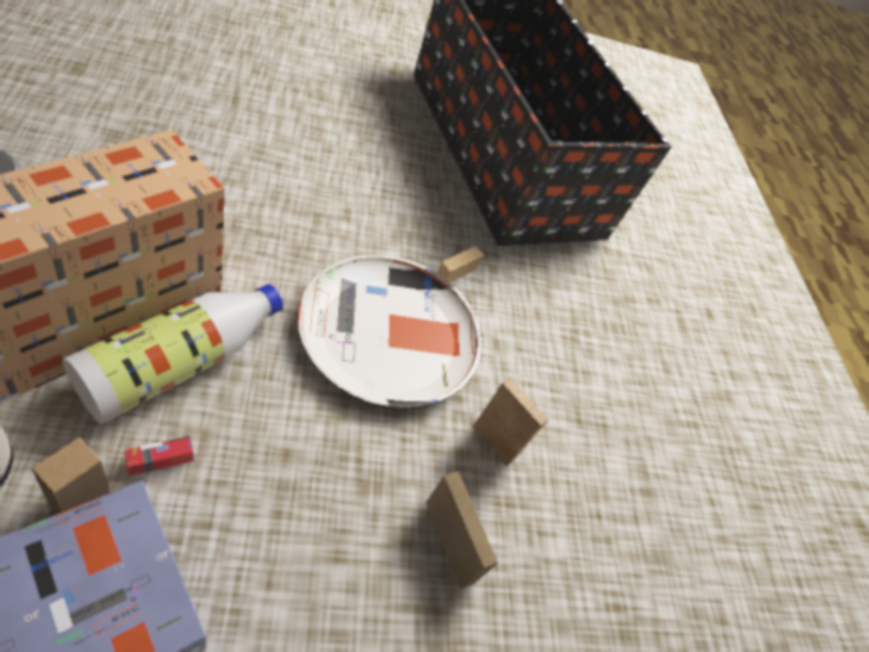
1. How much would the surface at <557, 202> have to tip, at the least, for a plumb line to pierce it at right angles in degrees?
90 degrees
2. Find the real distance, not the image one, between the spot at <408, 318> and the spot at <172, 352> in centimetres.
25.0 cm
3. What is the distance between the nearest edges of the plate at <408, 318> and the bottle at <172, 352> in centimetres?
1.7 cm
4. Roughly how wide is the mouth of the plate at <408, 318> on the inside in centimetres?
18.7 cm
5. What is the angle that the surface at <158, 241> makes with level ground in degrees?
90 degrees
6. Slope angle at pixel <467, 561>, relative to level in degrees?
90 degrees
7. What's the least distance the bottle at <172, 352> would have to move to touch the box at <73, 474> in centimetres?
3.5 cm
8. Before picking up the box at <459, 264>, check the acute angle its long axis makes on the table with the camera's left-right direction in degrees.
42 degrees
